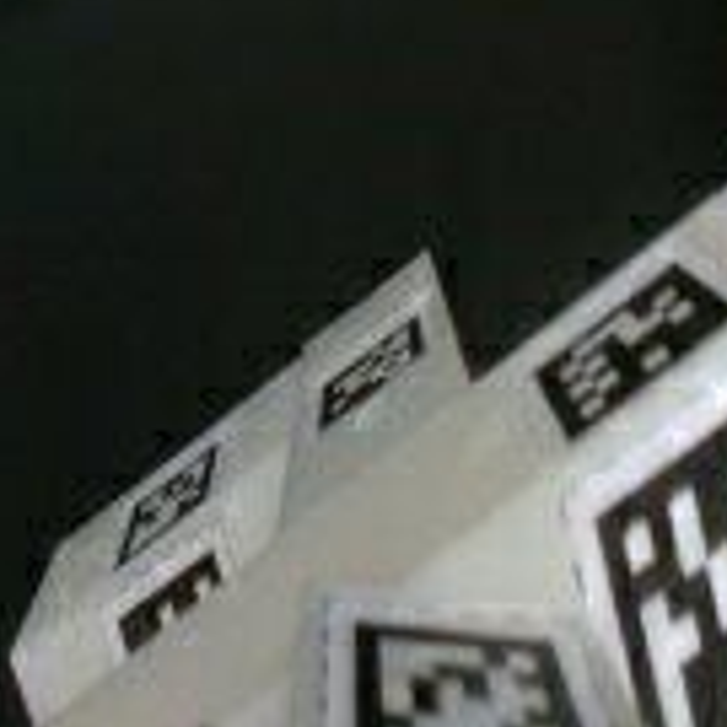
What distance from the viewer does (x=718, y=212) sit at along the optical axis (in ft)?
0.356

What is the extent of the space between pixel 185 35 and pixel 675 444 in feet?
0.398

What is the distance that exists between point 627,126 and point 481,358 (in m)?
0.041

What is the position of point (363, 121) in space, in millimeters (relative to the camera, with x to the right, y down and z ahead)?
(0, -29, 180)

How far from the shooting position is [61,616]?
0.168 metres

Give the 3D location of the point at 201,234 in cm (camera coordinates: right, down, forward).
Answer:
(-3.5, -1.6, 18.3)

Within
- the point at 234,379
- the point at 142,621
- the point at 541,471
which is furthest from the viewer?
the point at 234,379

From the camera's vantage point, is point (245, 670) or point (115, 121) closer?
point (245, 670)

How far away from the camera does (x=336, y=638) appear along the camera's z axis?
8.0 centimetres

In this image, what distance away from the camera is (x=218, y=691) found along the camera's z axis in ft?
0.322

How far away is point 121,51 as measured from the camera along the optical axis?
0.178m

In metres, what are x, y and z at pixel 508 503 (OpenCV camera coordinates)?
(0.015, 0.008, 0.090)

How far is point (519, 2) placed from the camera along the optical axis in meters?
0.177

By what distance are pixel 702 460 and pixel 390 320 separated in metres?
0.085

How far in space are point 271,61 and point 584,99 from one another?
6.6cm

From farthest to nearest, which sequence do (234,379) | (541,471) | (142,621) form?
(234,379) > (142,621) > (541,471)

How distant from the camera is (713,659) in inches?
3.55

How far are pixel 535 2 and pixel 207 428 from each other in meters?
0.087

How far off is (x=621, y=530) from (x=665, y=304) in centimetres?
2.1

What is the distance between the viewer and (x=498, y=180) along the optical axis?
0.597 feet

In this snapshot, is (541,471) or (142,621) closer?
(541,471)

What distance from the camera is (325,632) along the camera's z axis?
0.081 metres
